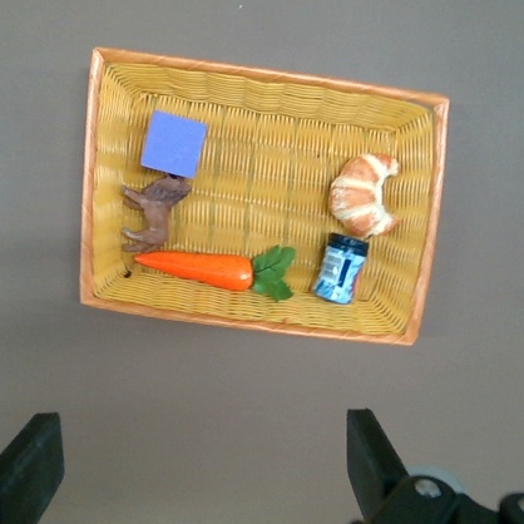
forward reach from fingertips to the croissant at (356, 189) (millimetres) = 401
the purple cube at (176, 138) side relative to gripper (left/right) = left
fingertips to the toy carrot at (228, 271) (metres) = 0.417
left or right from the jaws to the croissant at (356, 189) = right
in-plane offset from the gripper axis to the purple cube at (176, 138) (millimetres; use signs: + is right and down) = -53, -128
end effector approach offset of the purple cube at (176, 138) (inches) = 14.9
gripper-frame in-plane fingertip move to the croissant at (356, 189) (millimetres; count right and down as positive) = 150, -73
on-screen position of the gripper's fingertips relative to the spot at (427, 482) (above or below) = above
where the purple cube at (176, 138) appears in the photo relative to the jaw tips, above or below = above
